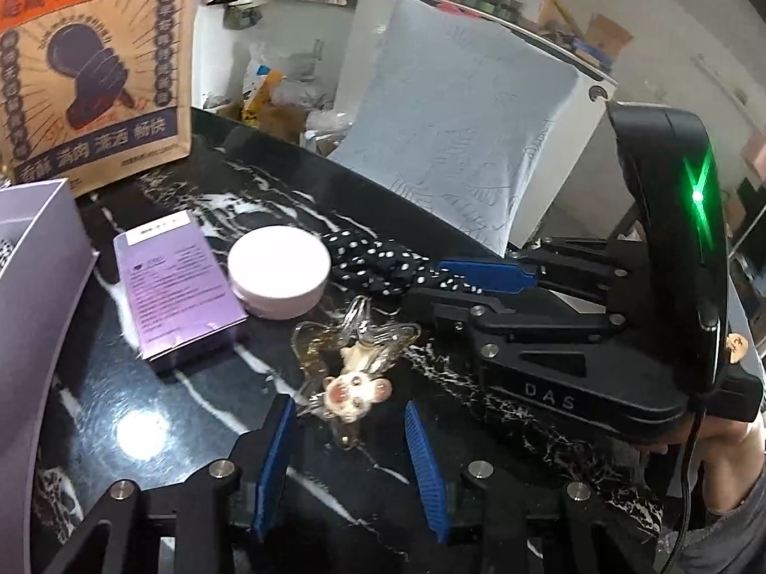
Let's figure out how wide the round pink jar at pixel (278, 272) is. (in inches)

~1.9 inches

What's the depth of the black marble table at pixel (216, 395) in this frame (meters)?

~0.137 meters

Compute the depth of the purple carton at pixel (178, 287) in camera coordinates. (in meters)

~0.147 meters

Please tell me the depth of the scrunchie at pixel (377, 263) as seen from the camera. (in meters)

~0.178 meters

